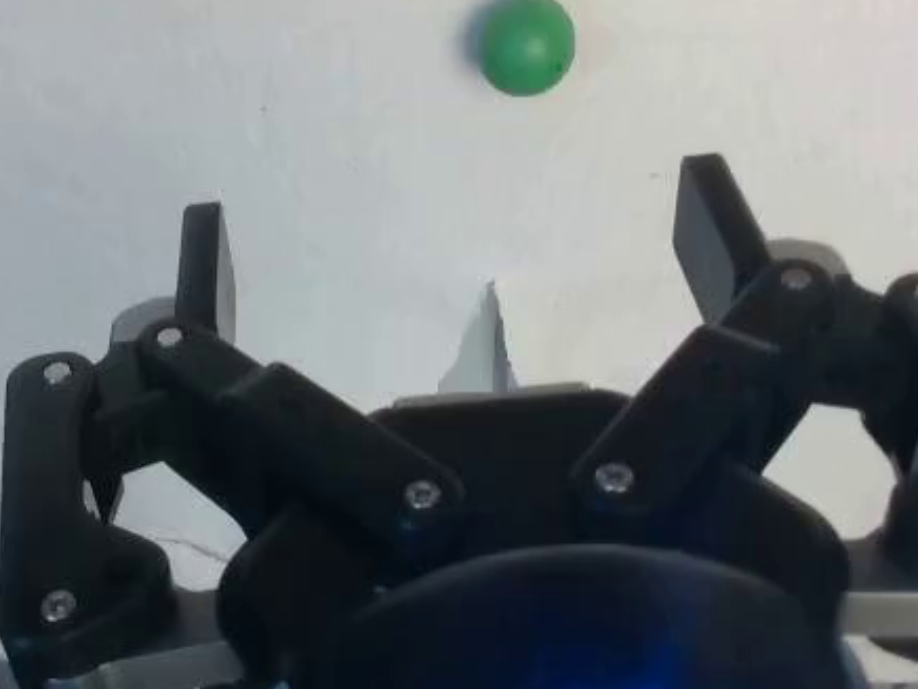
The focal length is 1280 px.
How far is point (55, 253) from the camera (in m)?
0.689
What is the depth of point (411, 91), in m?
0.612
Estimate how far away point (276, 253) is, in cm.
68.7
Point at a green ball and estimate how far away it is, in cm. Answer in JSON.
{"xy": [529, 30], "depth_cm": 55.0}
